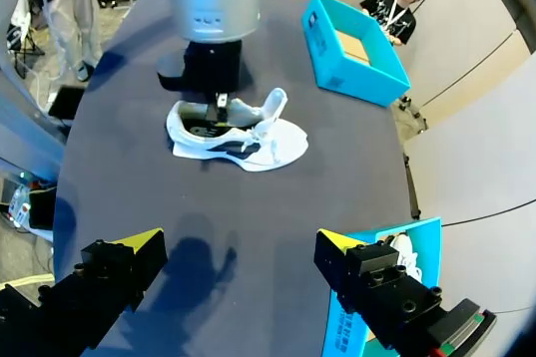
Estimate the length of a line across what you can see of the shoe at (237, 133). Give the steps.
True span ~ 25.2 cm
Edges: (173, 142), (297, 126)
Span in pixels = sqrt((297 - 173)**2 + (142 - 126)**2) = 125 px
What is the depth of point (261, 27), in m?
0.608
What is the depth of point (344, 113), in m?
0.551
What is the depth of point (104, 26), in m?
1.436
